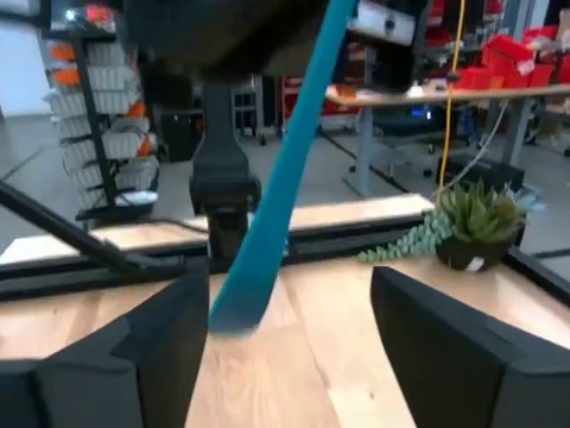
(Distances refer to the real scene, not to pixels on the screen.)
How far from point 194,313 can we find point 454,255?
1.570 ft

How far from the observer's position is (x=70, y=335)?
0.40m

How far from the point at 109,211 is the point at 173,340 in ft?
8.23

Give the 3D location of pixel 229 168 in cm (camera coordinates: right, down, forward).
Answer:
(-6.8, -5.6, 46.3)

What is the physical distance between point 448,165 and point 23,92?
4.63 meters

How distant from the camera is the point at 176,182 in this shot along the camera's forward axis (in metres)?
3.05

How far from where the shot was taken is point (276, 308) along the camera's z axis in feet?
1.47

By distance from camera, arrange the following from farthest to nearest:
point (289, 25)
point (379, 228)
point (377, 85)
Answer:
point (379, 228)
point (377, 85)
point (289, 25)

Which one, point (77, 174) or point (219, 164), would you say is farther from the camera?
point (77, 174)

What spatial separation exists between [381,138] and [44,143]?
3296mm

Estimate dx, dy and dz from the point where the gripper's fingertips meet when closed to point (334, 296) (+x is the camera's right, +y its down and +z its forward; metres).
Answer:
(0.057, 0.081, 0.359)

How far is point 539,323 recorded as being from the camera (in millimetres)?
426

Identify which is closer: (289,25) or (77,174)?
(289,25)

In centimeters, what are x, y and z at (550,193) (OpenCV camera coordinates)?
(185.0, -14.6, 282.6)

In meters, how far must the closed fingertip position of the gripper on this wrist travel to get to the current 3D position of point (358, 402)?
0.27

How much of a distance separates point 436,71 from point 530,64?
0.51 meters

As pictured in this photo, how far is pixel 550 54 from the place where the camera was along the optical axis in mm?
2442

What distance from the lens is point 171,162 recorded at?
3504 millimetres

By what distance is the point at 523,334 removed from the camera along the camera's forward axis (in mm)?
69

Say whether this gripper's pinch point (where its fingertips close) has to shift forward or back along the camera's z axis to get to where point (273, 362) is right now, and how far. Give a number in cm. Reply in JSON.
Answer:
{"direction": "forward", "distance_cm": 26.4}

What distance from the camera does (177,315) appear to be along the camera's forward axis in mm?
73

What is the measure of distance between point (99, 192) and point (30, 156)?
5.205 feet

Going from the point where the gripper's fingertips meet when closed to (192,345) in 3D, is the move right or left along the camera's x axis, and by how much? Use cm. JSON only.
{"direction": "left", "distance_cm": 2.2}

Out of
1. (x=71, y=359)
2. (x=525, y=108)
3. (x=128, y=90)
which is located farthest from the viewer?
(x=525, y=108)

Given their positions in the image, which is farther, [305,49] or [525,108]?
[525,108]

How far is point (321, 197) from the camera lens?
271.2 centimetres

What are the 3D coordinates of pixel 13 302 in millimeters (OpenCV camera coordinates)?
(-345, 112, 453)
